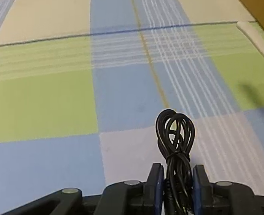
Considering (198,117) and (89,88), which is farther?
(89,88)

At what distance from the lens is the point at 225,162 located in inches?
9.33

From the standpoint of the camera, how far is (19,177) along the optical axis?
232 millimetres

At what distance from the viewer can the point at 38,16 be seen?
0.421m

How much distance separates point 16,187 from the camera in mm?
225

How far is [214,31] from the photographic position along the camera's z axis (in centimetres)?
38.5

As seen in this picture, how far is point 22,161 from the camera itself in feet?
0.798

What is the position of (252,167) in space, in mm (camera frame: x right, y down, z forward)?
(105, 54, 231)

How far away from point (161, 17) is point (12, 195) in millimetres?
316

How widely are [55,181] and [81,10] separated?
292mm

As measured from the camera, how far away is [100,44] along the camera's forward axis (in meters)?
0.364

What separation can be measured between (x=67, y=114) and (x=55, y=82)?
5.3 cm

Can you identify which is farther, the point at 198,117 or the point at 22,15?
the point at 22,15

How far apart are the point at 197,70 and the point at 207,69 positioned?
0.51 inches

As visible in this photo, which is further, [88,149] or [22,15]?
[22,15]

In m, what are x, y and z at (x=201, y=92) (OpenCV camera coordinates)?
(0.074, -0.016, 0.299)

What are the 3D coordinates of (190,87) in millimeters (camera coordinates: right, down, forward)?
(63, -22, 306)

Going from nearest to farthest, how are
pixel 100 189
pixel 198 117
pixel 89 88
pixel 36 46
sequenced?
1. pixel 100 189
2. pixel 198 117
3. pixel 89 88
4. pixel 36 46

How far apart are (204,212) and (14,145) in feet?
0.696

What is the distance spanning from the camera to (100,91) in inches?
11.98

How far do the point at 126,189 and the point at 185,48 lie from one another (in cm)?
28.5

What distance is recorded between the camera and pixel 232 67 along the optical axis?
1.082ft

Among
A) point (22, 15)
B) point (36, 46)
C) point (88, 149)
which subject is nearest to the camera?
point (88, 149)
